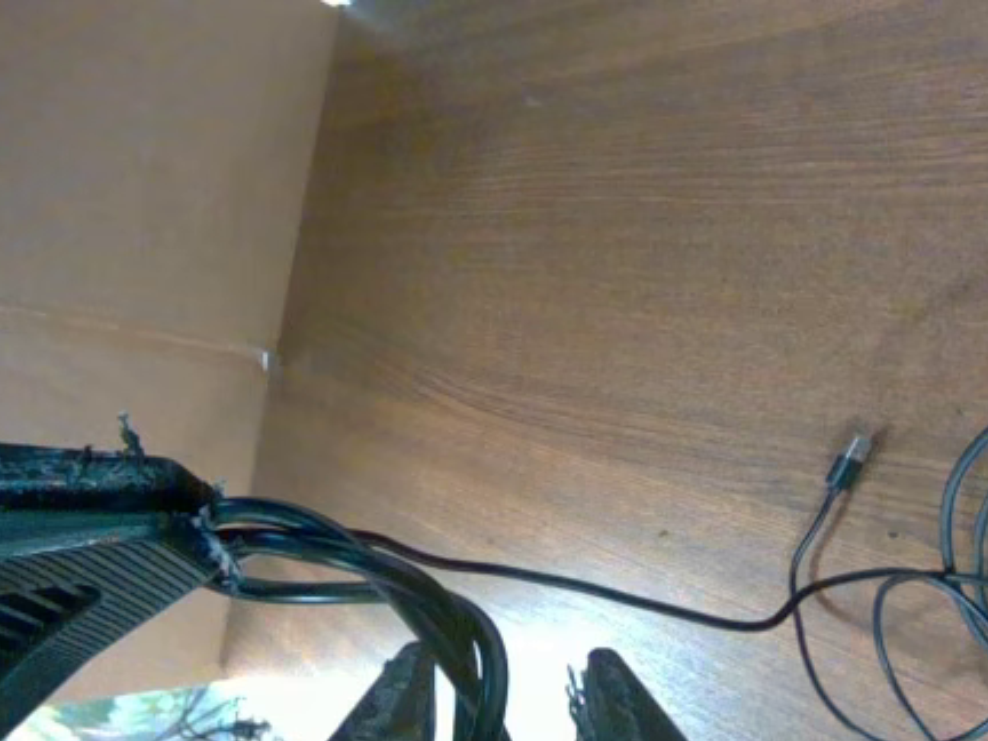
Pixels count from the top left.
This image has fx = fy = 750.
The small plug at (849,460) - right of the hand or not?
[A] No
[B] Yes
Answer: B
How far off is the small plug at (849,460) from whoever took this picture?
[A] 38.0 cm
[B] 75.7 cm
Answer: A
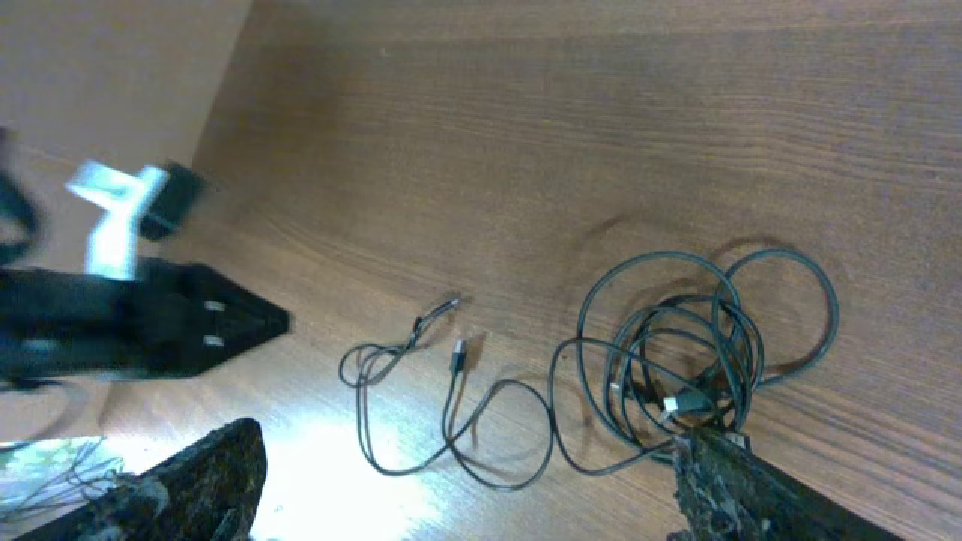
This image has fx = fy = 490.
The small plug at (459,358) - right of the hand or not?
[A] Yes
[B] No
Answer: B
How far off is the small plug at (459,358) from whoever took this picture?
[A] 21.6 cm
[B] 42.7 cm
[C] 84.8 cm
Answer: B
